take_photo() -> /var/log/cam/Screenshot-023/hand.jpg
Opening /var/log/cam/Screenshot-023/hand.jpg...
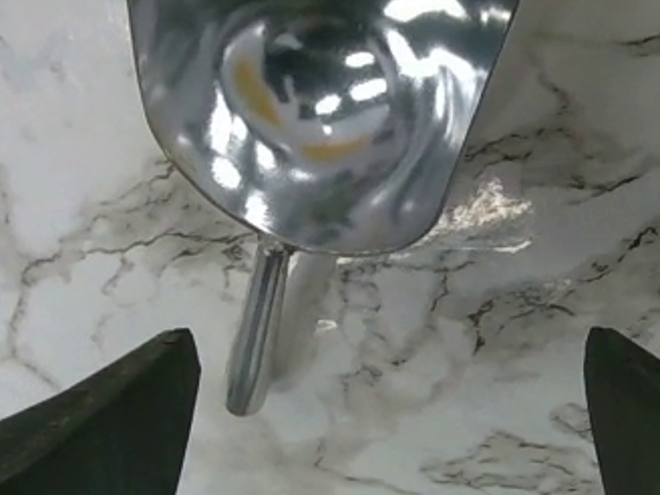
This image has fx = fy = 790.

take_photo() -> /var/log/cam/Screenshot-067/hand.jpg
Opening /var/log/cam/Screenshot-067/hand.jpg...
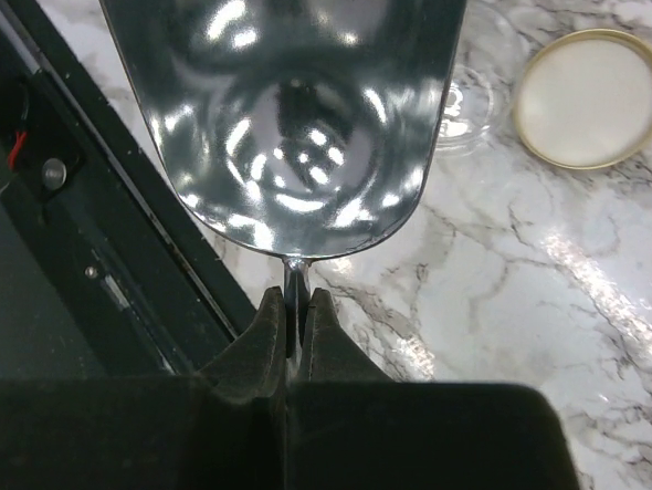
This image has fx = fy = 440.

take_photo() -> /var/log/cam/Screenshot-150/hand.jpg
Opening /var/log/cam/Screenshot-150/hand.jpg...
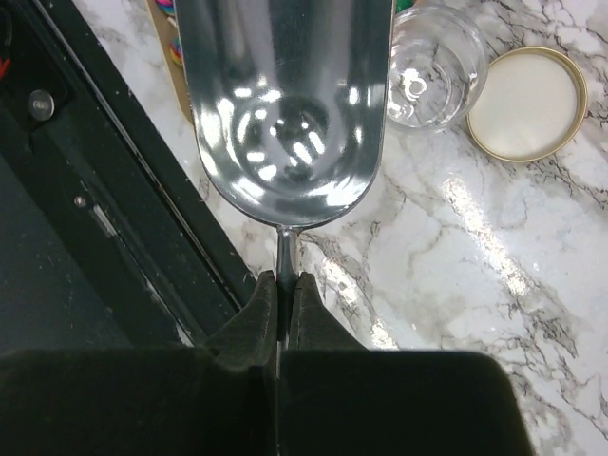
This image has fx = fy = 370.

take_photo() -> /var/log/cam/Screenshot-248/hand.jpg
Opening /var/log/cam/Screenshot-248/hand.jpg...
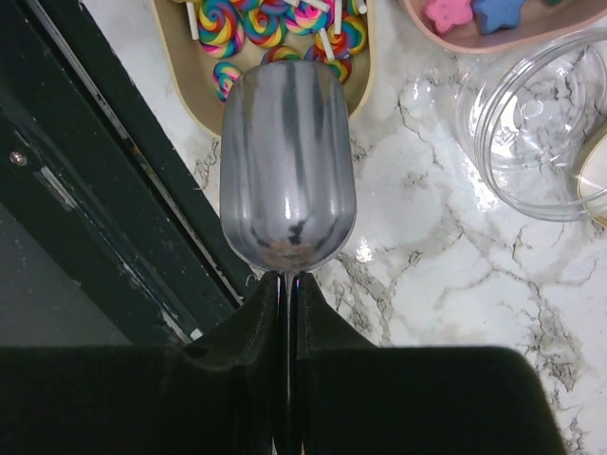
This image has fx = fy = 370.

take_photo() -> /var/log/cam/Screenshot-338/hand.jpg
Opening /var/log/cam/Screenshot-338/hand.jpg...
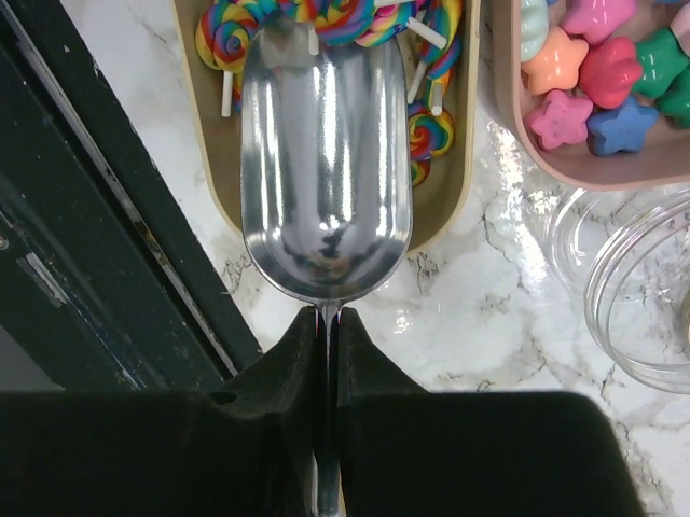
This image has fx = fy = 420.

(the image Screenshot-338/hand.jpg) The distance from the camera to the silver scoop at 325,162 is 12.8cm.
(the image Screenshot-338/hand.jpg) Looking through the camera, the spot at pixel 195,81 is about 15.2cm away.
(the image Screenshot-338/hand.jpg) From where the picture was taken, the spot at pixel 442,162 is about 18.3cm away.
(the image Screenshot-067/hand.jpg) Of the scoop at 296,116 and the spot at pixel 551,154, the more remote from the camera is the spot at pixel 551,154.
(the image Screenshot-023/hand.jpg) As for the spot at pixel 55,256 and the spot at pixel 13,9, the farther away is the spot at pixel 55,256.
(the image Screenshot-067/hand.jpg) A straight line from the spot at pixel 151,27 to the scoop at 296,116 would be 4.1cm long.
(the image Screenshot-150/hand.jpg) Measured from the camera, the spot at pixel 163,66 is 34.7cm away.
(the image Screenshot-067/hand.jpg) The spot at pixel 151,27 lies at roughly 10.4cm from the camera.
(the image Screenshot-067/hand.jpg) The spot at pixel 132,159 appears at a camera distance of 39.0cm.
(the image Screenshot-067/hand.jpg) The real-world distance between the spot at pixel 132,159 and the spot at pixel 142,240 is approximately 7.4cm.
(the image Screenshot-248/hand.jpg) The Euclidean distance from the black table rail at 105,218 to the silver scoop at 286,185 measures 23.1cm.
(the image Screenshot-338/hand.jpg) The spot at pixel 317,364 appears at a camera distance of 9.8cm.
